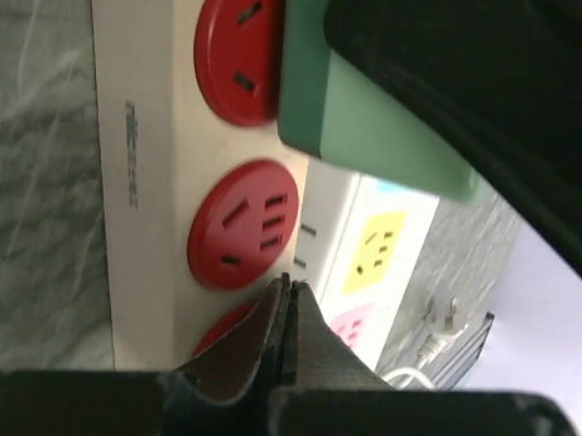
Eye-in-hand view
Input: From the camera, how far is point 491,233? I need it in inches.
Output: 17.8
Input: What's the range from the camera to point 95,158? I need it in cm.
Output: 12.1
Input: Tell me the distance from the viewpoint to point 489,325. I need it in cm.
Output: 63.9
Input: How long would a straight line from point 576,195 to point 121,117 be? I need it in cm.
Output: 9.0
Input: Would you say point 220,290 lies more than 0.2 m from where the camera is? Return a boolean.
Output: False
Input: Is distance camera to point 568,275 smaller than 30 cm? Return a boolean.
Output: False
